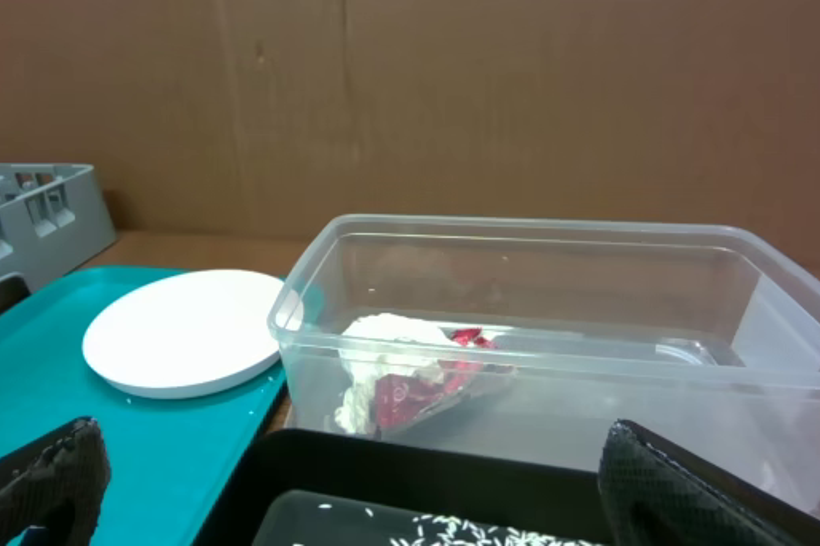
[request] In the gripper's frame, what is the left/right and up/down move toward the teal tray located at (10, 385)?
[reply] Move 27.8 cm left and 19.7 cm down.
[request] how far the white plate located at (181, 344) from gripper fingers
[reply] Something like 38.5 cm.
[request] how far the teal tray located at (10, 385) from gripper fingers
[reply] Something like 43.0 cm.
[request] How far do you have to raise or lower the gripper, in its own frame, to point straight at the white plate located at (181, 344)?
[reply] You'd move 18.4 cm down.
